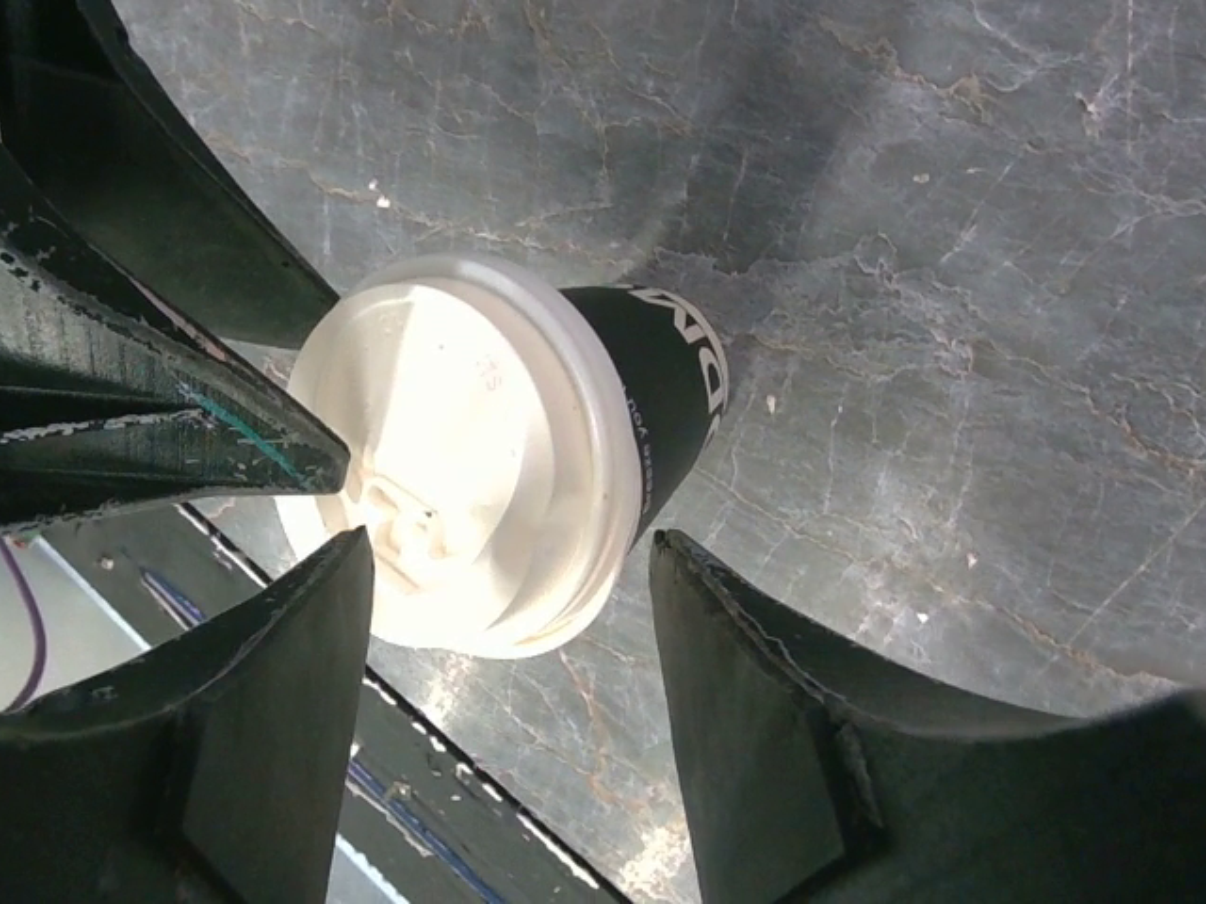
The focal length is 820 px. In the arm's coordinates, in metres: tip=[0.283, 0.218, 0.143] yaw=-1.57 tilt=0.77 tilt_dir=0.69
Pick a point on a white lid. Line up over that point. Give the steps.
White lid: at (458, 381)
Spot straight below the gripper: (545, 522)
Offset right in the image ≈ -0.020 m
Offset up in the image ≈ 0.026 m
Image right, in the arm's axes = (cos(yaw), sin(yaw)) = (cos(-1.57), sin(-1.57)) = (0.001, -1.000)
Image up, in the arm's axes = (-sin(yaw), cos(yaw)) = (1.000, 0.001)
Move = offset right · image right + offset up · image up = -0.020 · (0.001, -1.000) + 0.026 · (1.000, 0.001) = (0.026, 0.020) m
New position = tip + move = (0.283, 0.218) + (0.026, 0.020) = (0.309, 0.238) m
Length of the move = √(0.026² + 0.020²) = 0.033 m
Lined up before the move (within 0.02 m)? 0.033 ≥ 0.02, so no
